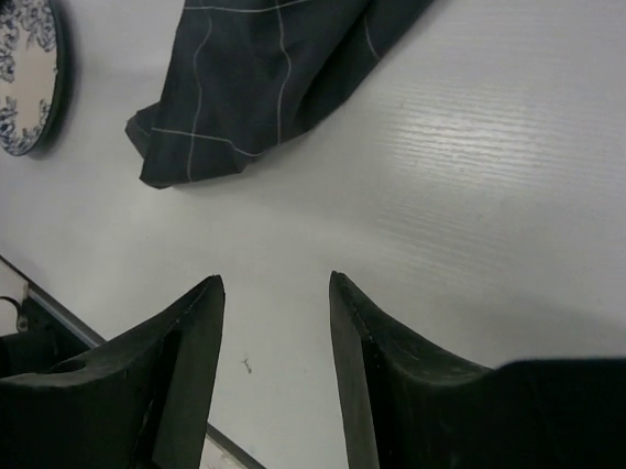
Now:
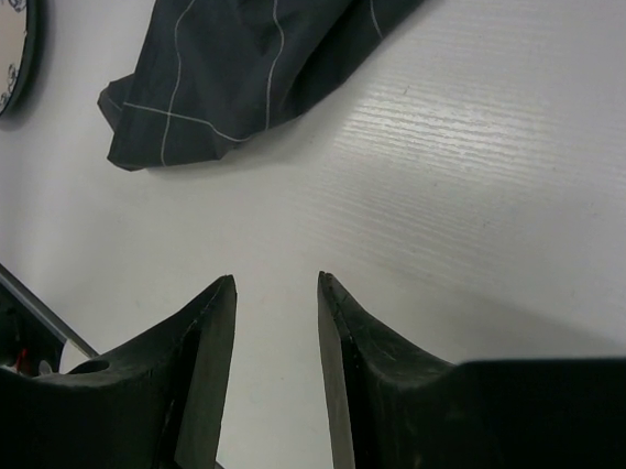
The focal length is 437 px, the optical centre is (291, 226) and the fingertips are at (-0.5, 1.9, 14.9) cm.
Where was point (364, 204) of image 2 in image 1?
[370, 206]
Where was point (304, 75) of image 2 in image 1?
[310, 95]
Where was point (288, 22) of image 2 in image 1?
[294, 50]
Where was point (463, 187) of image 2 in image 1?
[457, 186]
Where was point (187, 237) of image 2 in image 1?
[214, 247]
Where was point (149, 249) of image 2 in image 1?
[179, 260]
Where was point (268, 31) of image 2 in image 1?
[277, 58]
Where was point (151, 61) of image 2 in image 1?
[174, 90]
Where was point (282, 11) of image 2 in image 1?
[288, 41]
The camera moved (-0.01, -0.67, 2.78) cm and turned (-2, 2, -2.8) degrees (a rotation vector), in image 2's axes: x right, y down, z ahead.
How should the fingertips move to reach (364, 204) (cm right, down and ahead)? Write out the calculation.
Match in image 1: (370, 206)
Lens distortion: small, but the parallax is too slight for a reliable depth
Estimated depth ≈ 24.0 cm
Right of the camera = (x - centre x) × depth / focal length = (364 - 291) × 24.0 / 437 = 4.0 cm
Down from the camera = (y - centre y) × depth / focal length = (204 - 226) × 24.0 / 437 = -1.2 cm
Offset = (right, down, depth) - fingertips = (4.0, -1.2, 24.0) - (-0.5, 1.9, 14.9) = (4.5, -3.1, 9.1) cm
If I closed now, would that point be between the fingertips? no
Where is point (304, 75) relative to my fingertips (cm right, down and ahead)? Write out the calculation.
Match in image 1: (310, 95)
Lens distortion: small
Without the rotation = (310, 95) rotated by (2, -2, 2.8) degrees = (302, 79)
Disparity in y = 79 - 75 = 4 px, too small to triangulate
Estimated depth ≈ 24.7 cm
Right of the camera = (x - centre x) × depth / focal length = (304 - 291) × 24.7 / 437 = 0.7 cm
Down from the camera = (y - centre y) × depth / focal length = (75 - 226) × 24.7 / 437 = -8.5 cm
Offset = (right, down, depth) - fingertips = (0.7, -8.5, 24.7) - (-0.5, 1.9, 14.9) = (1.2, -10.4, 9.8) cm
If I closed now, would that point be between the fingertips? no
